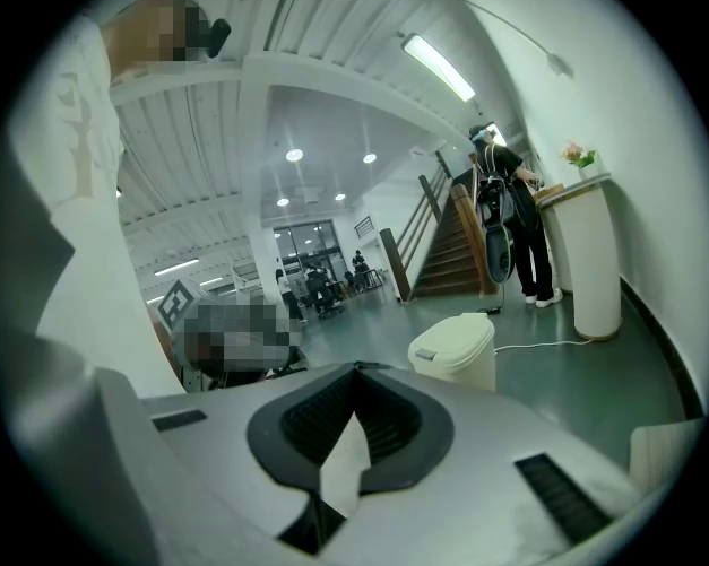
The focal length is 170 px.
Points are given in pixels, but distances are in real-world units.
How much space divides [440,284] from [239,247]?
4909 millimetres

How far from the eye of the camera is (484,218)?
4.031ft

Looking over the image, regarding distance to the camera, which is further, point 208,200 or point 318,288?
point 318,288

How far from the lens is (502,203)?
98.1 centimetres

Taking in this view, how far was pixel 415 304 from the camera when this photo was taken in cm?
265.7

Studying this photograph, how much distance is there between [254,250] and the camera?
8.906 feet

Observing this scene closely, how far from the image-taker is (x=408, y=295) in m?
2.957

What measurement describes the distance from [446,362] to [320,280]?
3815 millimetres

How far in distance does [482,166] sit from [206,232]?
15.517 ft

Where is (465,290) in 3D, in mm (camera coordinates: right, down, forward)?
(1571, 119, 2180)

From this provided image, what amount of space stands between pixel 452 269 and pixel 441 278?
0.794ft

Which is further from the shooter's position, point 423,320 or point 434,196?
point 434,196

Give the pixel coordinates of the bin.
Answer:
(456,349)

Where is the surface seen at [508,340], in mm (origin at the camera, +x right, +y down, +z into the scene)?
(1005, 384, 869)

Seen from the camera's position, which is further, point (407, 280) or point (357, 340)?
point (407, 280)

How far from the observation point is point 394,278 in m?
3.005

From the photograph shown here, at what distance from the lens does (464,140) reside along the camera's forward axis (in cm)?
233.6

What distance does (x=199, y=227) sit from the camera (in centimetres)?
269.1
